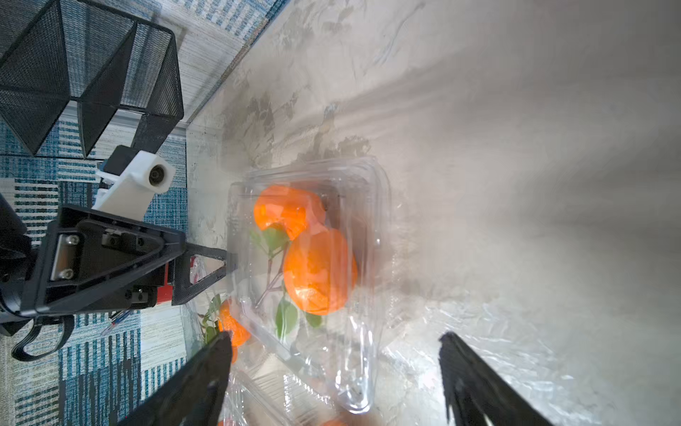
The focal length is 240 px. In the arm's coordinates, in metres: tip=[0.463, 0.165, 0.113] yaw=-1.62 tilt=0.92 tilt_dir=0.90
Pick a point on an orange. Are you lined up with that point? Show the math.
Orange: at (320, 278)
Where the gripper would land if it went straight down: (441, 295)
Offset right in the picture ≈ -0.074 m
Offset up in the picture ≈ 0.004 m
Picture right, in the arm's axes = (cos(yaw), sin(yaw)) = (cos(-1.62), sin(-1.62)) = (-0.049, -0.999)
Picture up, in the arm's axes = (-sin(yaw), cos(yaw)) = (0.999, -0.049)
Move = offset right · picture right + offset up · picture up = -0.074 · (-0.049, -0.999) + 0.004 · (0.999, -0.049) = (0.008, 0.074) m
Target = tip + move = (0.463, 0.165) + (0.008, 0.074) = (0.471, 0.239) m
Distance to move = √(0.008² + 0.074²) = 0.074 m
Lined up (within 0.02 m)? 0.074 ≥ 0.02, so no
